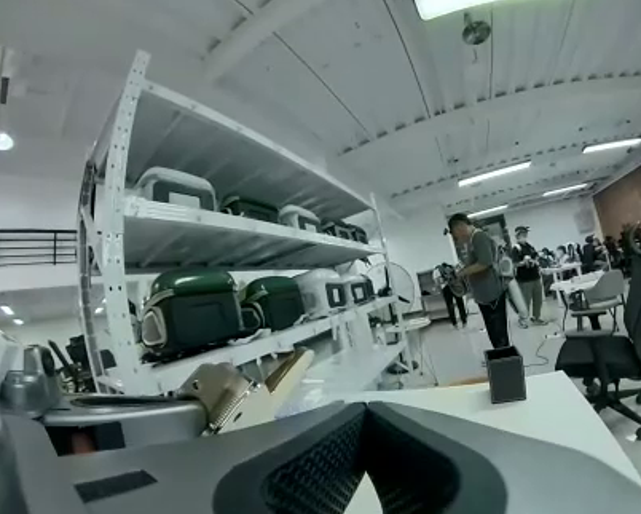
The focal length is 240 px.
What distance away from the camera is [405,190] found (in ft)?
14.157

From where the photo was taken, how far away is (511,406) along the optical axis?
38.3 cm

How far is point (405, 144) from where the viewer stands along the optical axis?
2.621m

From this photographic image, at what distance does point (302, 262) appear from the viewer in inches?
70.12

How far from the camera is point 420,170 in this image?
3.543 metres

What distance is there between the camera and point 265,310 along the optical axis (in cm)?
100.2

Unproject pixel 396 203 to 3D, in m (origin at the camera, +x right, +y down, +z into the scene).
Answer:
(1.403, -1.039, 4.391)

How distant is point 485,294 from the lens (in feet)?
6.042

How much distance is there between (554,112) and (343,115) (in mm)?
2713

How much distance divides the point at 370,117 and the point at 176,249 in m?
2.249

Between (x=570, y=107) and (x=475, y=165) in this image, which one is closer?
(x=570, y=107)

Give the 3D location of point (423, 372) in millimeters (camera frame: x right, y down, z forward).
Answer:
(1130, 1310, 2353)

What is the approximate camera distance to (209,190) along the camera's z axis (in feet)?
3.036

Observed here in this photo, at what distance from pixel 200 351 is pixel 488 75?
296.2 centimetres

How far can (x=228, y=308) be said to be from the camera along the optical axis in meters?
0.830

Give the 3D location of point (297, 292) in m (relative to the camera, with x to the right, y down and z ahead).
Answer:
(-0.116, 0.175, 1.189)

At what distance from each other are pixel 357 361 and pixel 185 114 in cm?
174.8

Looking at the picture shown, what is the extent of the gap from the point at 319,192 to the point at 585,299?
2.709 metres

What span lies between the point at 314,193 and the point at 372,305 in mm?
850

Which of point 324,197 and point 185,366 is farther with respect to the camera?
point 324,197

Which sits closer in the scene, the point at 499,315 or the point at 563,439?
the point at 563,439

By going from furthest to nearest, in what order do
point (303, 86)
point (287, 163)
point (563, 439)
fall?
point (303, 86) → point (287, 163) → point (563, 439)

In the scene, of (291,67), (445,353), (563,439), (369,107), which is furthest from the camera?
(445,353)
